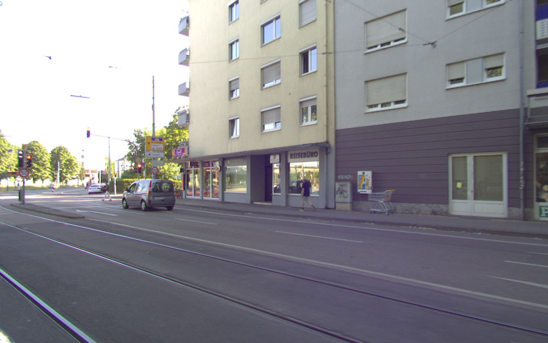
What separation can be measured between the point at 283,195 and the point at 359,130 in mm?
8992

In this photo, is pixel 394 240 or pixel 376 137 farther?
pixel 376 137

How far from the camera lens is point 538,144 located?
11852 millimetres

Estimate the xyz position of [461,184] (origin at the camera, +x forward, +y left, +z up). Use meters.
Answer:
(13.30, -7.39, -0.50)

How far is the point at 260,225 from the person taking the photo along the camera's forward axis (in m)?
14.0

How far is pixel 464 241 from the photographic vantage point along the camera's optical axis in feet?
32.5

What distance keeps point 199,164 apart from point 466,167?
1958cm

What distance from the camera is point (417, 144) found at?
46.8 ft

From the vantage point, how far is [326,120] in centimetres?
1714

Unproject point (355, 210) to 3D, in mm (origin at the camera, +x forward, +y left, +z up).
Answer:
(15981, -3876, -1812)

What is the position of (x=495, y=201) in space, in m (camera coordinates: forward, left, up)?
(12.54, -8.24, -1.09)

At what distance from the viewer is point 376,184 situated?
15.4 m

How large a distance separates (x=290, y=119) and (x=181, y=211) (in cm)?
913

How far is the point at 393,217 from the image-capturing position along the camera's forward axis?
1457cm

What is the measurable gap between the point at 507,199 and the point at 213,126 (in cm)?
1925

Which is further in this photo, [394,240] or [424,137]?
[424,137]

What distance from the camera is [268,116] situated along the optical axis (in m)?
20.8

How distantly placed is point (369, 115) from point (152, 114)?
19.7m

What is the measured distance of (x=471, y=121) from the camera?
511 inches

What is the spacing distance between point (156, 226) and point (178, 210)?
33.7 ft

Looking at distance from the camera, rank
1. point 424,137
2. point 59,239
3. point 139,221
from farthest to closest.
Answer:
point 139,221 → point 424,137 → point 59,239

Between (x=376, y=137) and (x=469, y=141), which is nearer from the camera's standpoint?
(x=469, y=141)

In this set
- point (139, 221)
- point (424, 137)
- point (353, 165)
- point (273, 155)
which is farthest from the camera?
point (273, 155)
